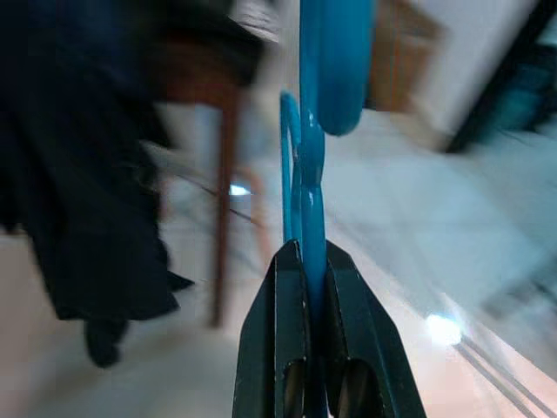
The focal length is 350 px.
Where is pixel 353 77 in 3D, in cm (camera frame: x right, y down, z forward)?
(1.5, -2.4, 6.6)

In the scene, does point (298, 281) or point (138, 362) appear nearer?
point (298, 281)

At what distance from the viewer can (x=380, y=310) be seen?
74mm

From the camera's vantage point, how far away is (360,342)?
6.6 centimetres

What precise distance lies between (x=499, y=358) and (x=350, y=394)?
1.049m

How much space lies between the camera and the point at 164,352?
0.821 meters

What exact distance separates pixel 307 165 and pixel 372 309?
3.4 centimetres

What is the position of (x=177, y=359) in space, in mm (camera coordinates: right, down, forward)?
(-229, 359, 814)

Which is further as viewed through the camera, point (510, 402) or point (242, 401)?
point (510, 402)

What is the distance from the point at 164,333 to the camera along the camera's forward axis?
2.781 feet

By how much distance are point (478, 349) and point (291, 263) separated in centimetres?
102.5

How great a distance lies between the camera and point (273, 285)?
0.080 metres

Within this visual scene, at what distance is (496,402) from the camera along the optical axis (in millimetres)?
817

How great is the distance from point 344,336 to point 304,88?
0.166 feet

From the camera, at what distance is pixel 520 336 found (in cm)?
92.9

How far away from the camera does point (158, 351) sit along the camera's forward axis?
822 mm

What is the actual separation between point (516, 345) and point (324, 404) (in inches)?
42.88

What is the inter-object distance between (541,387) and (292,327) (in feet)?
3.568

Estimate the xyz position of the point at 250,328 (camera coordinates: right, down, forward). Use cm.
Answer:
(-0.5, 2.6, 7.2)

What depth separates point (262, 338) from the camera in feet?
0.229
